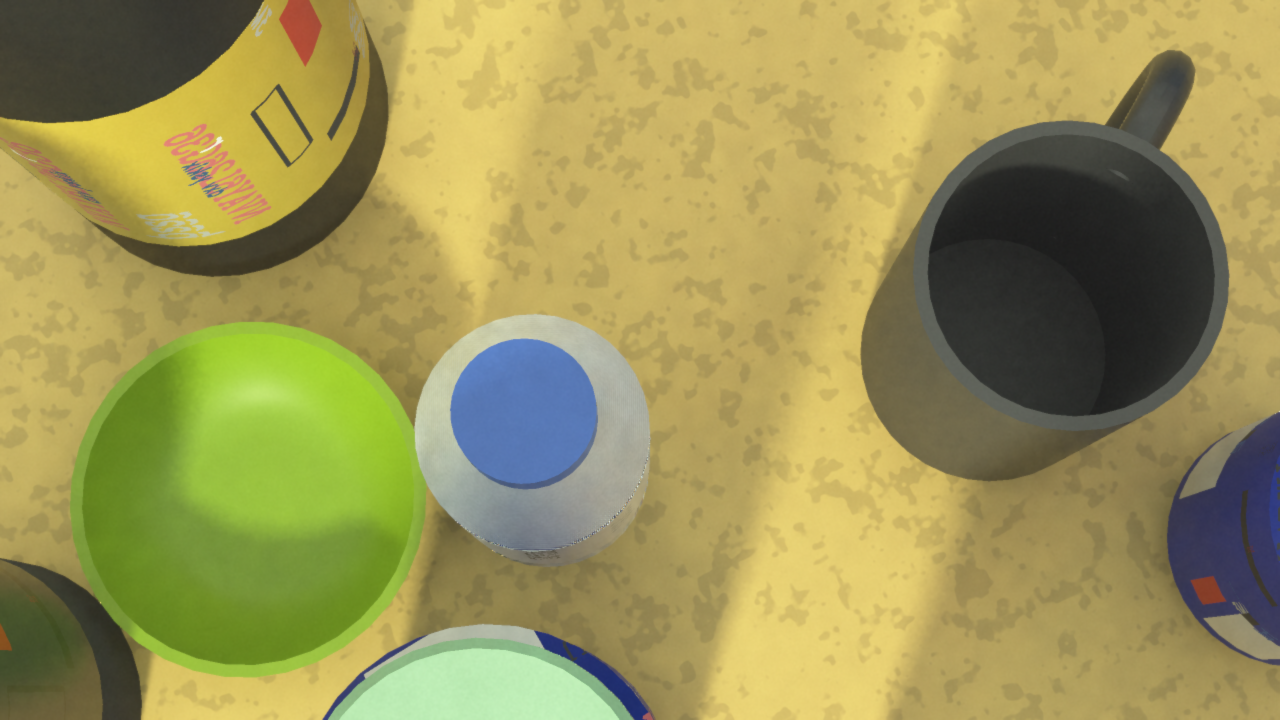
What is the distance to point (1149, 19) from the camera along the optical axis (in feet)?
1.862

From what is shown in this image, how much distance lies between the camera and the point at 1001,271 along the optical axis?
1.816 ft

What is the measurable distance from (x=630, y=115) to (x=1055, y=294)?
4.71 inches

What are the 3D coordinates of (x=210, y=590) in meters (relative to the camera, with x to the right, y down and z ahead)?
(-0.108, 0.058, 0.541)

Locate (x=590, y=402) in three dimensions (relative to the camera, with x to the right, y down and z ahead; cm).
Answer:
(-1.0, 0.9, 44.0)

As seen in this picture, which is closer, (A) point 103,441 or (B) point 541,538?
(B) point 541,538

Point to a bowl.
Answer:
(247, 499)

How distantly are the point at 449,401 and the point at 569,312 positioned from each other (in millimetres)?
101

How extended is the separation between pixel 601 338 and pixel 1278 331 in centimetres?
19.1

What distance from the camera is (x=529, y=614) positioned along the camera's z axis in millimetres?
545

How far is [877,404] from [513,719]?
17.7 centimetres

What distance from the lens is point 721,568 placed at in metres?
0.547

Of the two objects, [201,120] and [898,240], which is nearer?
[201,120]

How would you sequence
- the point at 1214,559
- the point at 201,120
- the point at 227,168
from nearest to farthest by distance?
the point at 201,120
the point at 227,168
the point at 1214,559

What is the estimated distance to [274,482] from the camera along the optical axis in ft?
1.792

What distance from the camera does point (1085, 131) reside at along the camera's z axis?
44.9cm

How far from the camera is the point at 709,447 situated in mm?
551

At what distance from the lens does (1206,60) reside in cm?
56.6

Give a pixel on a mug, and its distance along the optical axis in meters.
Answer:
(1049,291), 0.553 meters
